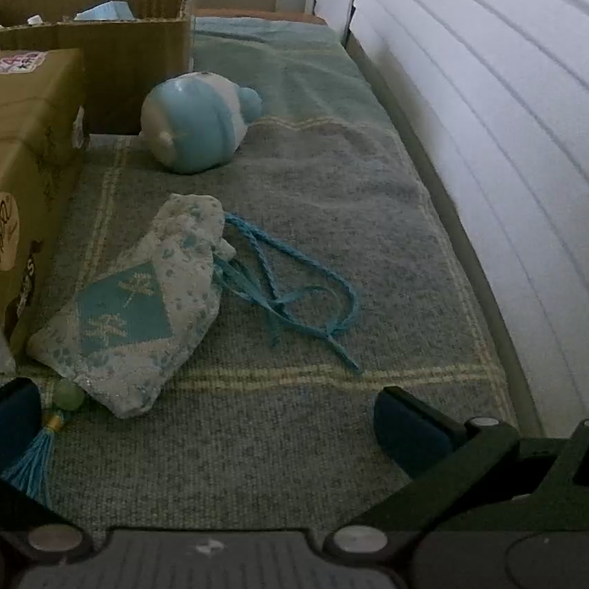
(1) Width across the blue-and-white plush, please.
Solution: I'd say 0.045 m.
(2) At what distance from the camera does the blue-and-white plush appear?
Solution: It's 0.209 m away.
